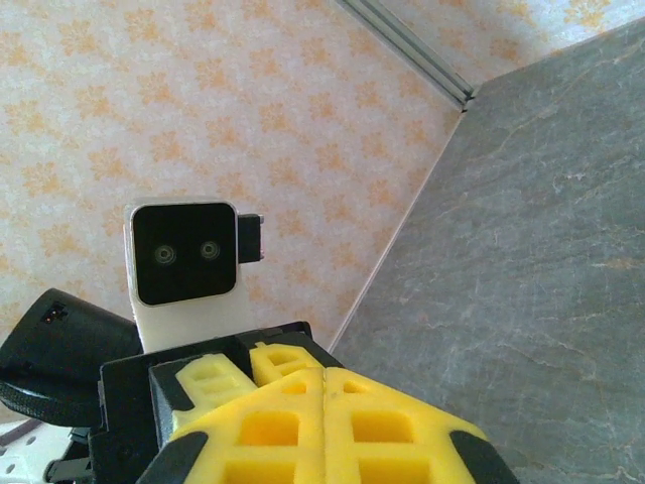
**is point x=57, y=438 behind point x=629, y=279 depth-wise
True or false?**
False.

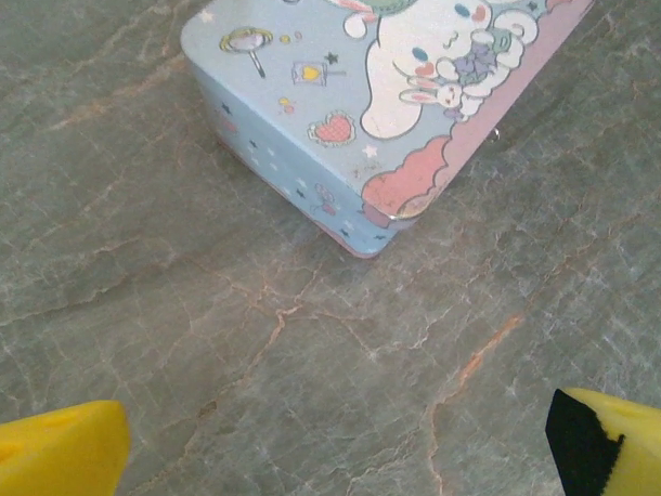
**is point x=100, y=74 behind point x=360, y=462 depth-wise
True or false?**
True.

